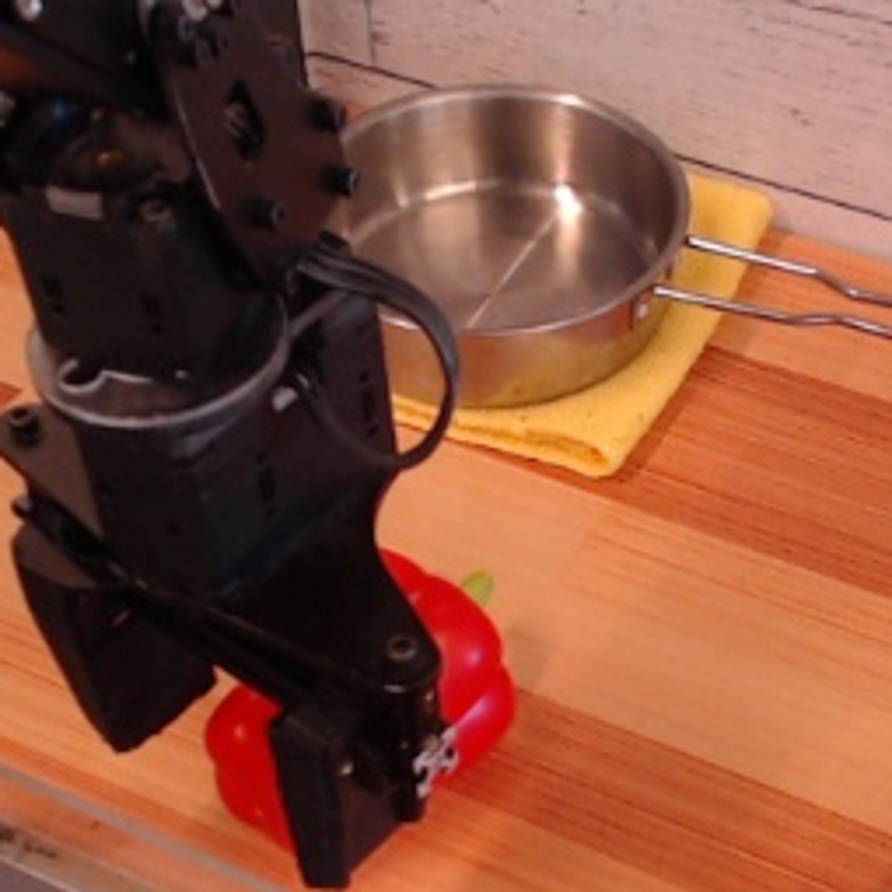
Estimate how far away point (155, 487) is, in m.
0.334
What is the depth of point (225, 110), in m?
0.287
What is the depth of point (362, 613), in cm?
34.7
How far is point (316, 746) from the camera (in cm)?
34.8
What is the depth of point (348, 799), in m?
0.356
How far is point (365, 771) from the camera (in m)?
0.357
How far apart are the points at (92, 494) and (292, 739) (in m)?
0.052
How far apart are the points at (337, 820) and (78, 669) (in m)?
0.068
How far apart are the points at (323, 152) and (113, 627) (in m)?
0.115
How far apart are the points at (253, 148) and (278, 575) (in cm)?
7.9
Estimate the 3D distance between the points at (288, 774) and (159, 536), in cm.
4.7
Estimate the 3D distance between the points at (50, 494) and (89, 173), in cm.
8.6
